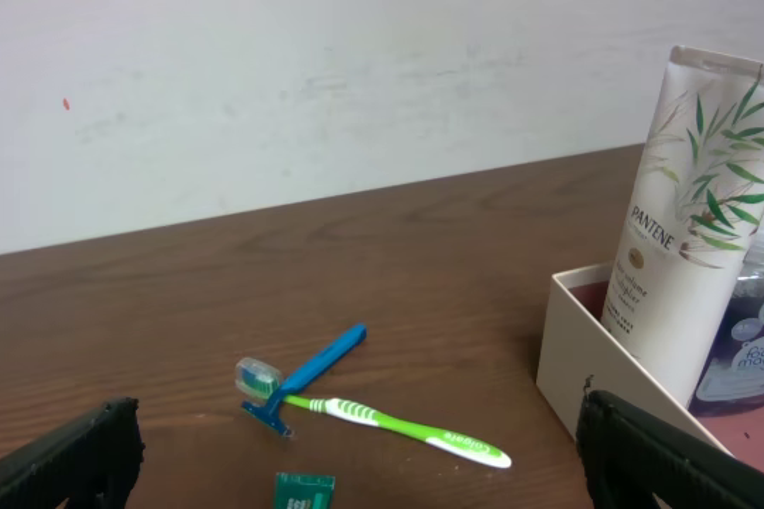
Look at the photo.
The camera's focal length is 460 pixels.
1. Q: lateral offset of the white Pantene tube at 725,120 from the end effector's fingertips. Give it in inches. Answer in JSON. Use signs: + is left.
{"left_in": -5.6}
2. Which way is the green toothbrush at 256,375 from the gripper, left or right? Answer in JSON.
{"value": "left"}
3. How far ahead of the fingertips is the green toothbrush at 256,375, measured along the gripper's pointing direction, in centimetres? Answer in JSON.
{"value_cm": 17.9}
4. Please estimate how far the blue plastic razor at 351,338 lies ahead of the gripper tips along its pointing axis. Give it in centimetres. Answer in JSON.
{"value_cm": 22.5}
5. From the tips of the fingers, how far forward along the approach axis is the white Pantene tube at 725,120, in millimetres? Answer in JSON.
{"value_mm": 108}
